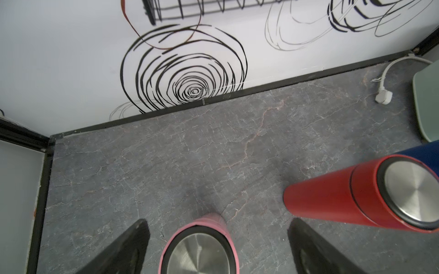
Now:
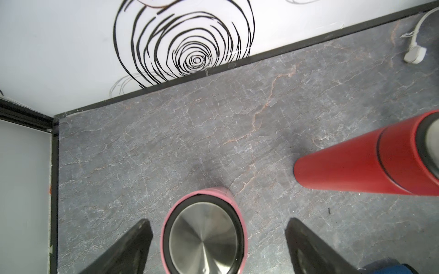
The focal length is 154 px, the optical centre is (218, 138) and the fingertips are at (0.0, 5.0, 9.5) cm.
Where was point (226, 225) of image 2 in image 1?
[220, 256]
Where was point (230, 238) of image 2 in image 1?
[223, 268]
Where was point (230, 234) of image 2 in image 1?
[224, 265]
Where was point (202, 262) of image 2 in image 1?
out of view
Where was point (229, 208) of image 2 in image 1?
[223, 239]
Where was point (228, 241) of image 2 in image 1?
[221, 271]
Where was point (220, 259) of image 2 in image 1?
out of view
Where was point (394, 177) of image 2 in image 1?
[364, 211]
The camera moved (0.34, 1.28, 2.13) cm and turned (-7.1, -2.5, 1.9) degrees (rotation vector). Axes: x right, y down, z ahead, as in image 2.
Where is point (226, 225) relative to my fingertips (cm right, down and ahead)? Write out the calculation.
Same point in image 1: (220, 256)
Lens distortion: small
Without the rotation = (220, 256) rotated by (7.1, 2.5, -1.9) degrees = (230, 228)
Shift in x = 230 - 226 = 4 px, too small to triangulate
Depth ≈ 11.0 cm
Right of the camera ≈ 0.6 cm
Down from the camera ≈ 5.9 cm
From the fingertips = (right, down, depth) - fingertips = (0.6, 5.9, 11.0) - (0.0, 5.0, 9.5) = (0.6, 0.9, 1.5) cm
Between the fingers? maybe
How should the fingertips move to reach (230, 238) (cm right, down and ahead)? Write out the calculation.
Same point in image 1: (223, 268)
Lens distortion: small
Without the rotation = (223, 268) rotated by (7.1, 2.5, -1.9) degrees = (233, 238)
Shift in x = 233 - 230 = 3 px, too small to triangulate
Depth ≈ 10.8 cm
Right of the camera ≈ 0.9 cm
Down from the camera ≈ 6.6 cm
From the fingertips = (right, down, depth) - fingertips = (0.9, 6.6, 10.8) - (0.0, 5.0, 9.5) = (0.9, 1.6, 1.3) cm
Between the fingers? no
